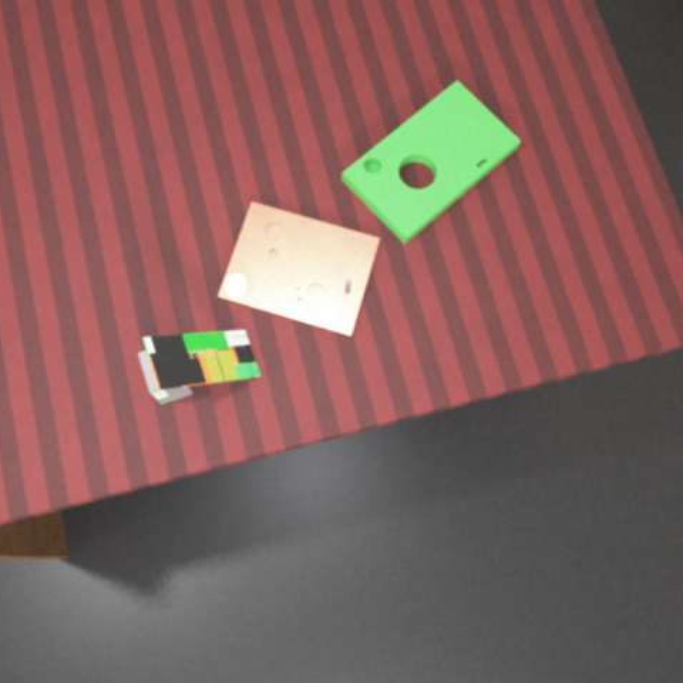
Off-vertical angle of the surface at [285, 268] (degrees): 90
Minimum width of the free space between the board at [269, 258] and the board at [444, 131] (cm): 2.1
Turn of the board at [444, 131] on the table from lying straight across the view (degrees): 42
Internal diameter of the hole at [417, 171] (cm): 5.1
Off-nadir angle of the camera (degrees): 15
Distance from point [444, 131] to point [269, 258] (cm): 28.8
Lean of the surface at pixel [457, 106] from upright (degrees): 90
